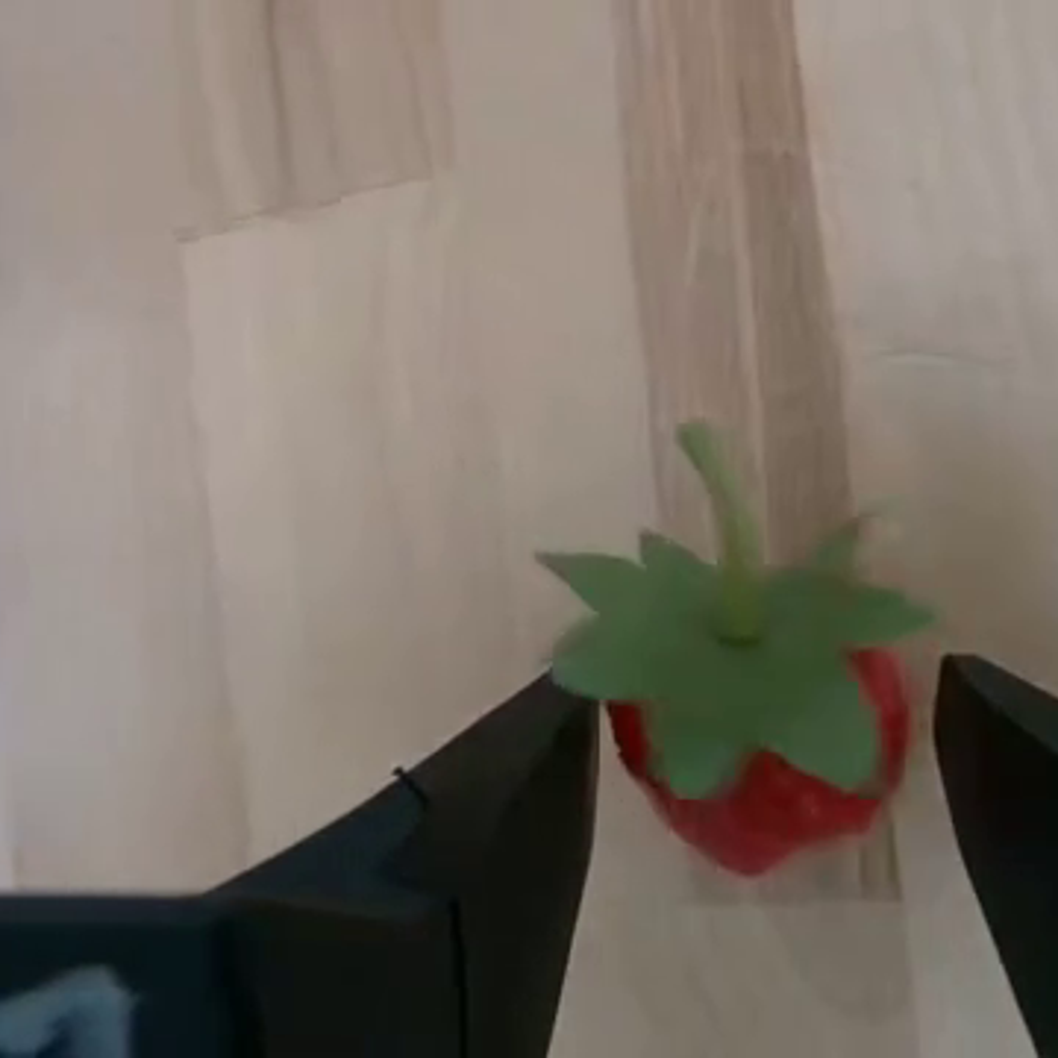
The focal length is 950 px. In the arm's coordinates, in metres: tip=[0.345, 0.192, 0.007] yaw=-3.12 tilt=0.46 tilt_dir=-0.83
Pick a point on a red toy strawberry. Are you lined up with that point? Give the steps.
Red toy strawberry: pixel (745, 730)
Where the gripper would land: (764, 695)
Error right in the image: about 0.002 m
Error up in the image: about -0.001 m
Image right, in the arm's axes = (cos(yaw), sin(yaw)) = (cos(-3.12), sin(-3.12)) = (-1.000, -0.022)
Image up, in the arm's axes = (-sin(yaw), cos(yaw)) = (0.022, -1.000)
Move = error right * image right + error up * image up = 0.002 * (-1.000, -0.022) + (-0.001) * (0.022, -1.000) = (-0.002, 0.001) m
New position = tip + move = (0.345, 0.192) + (-0.002, 0.001) = (0.343, 0.193) m
Distance to move = sqrt((-0.002)^2 + 0.001^2) = 0.002 m
Lined up (within 0.02 m)? 0.002 < 0.02, so yes
